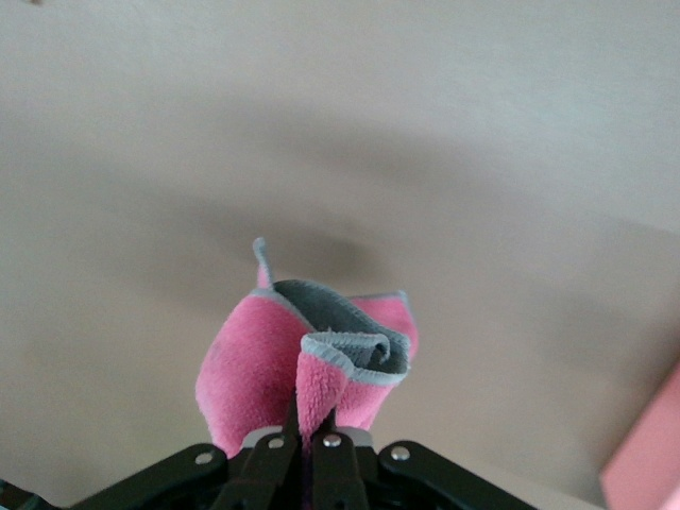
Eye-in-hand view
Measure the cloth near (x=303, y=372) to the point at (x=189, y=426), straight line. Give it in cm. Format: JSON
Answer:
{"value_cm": 57.0}
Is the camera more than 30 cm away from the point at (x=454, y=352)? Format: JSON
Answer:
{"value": true}
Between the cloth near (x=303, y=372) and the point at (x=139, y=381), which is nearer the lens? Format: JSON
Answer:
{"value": "cloth near (x=303, y=372)"}
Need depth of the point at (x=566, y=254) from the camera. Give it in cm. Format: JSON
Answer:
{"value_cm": 40.9}
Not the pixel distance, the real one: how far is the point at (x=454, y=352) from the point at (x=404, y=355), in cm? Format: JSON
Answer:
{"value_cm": 30.7}
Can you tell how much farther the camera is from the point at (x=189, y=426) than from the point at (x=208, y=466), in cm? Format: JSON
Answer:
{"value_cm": 51.4}
